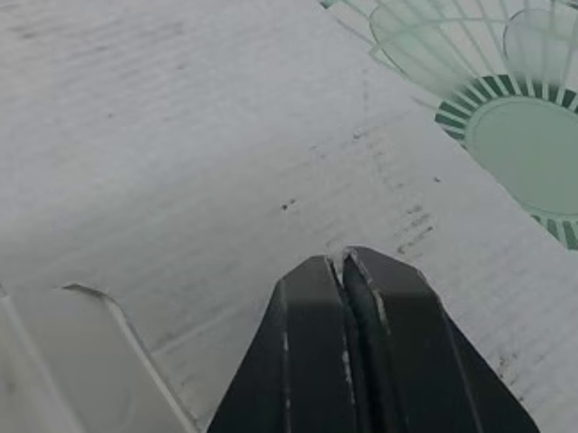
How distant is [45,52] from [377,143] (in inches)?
2.40

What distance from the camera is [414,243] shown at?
115 mm

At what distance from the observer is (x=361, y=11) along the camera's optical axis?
0.152m

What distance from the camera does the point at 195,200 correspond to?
0.111 m

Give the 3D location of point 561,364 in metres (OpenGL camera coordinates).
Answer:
(0.040, -0.022, -0.105)

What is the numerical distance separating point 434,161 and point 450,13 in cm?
4.7

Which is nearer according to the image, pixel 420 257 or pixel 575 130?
pixel 420 257

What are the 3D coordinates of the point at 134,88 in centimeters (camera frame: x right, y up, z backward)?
(-2.7, 2.2, -12.4)

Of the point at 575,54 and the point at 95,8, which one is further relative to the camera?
the point at 575,54

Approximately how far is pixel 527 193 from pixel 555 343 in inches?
1.22

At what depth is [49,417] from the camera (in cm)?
8.5

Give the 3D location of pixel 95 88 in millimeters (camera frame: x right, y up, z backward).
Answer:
(-34, 22, -123)

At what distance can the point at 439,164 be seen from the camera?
12.6 cm

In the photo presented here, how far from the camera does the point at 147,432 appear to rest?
0.281 ft

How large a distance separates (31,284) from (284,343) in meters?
0.041

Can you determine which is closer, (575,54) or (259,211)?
(259,211)

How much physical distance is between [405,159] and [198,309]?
0.157 ft

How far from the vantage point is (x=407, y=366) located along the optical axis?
7.0 centimetres

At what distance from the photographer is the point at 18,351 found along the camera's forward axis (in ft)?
0.294

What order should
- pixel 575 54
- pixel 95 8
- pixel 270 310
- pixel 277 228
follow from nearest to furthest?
pixel 270 310 → pixel 277 228 → pixel 95 8 → pixel 575 54

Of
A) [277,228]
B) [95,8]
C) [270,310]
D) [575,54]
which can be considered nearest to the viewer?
[270,310]

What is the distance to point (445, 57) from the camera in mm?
147
